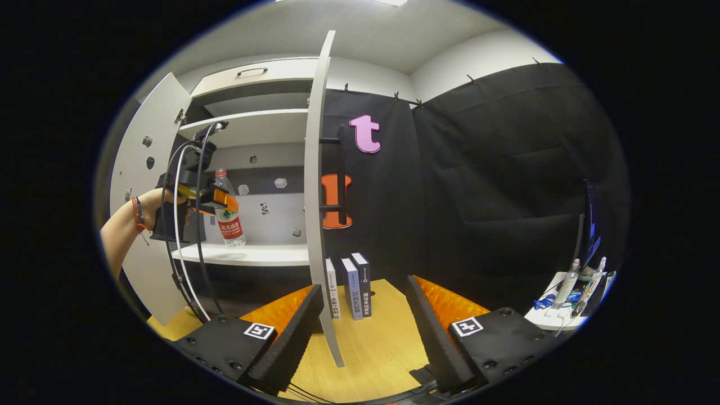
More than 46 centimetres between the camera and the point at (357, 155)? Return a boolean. true
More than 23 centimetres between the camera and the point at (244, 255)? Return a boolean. true
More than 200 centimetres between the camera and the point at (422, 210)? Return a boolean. false
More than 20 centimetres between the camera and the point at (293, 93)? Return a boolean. true
